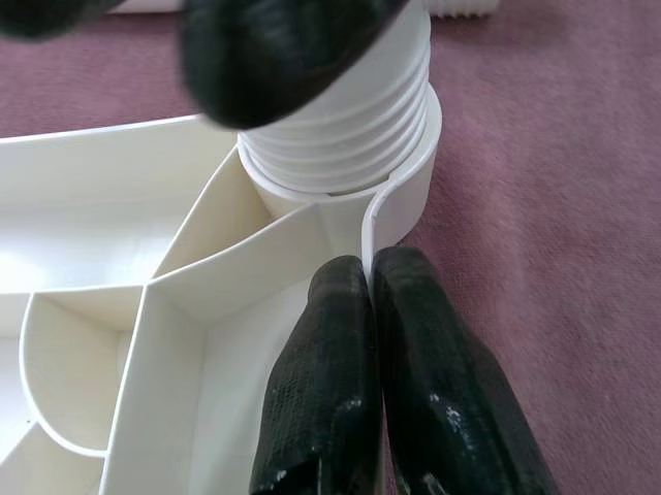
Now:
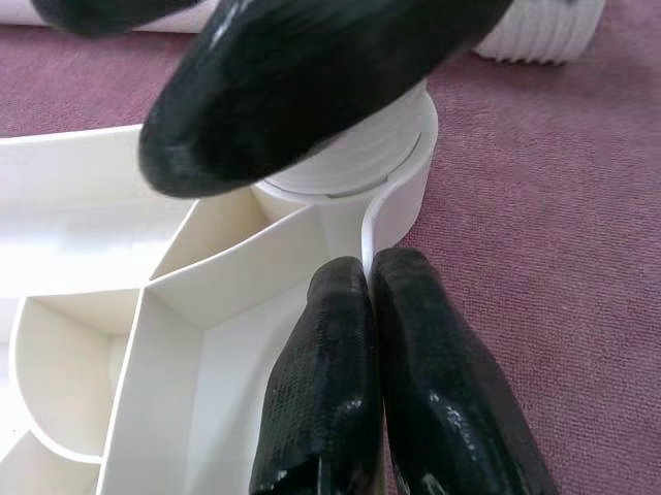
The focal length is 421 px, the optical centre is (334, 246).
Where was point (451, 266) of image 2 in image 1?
hidden
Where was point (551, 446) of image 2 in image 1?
hidden
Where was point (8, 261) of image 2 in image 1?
out of view
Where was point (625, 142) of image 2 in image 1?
[541, 86]
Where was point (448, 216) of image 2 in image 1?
hidden
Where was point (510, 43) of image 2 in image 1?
out of view
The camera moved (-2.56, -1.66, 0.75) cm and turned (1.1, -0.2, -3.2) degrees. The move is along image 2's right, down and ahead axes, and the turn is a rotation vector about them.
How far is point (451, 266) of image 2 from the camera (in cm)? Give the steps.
Same point in image 1: hidden, so can't triangulate
Depth ≈ 14.9 cm
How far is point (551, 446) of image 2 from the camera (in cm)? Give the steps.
Same point in image 1: hidden, so can't triangulate
Depth ≈ 11.9 cm
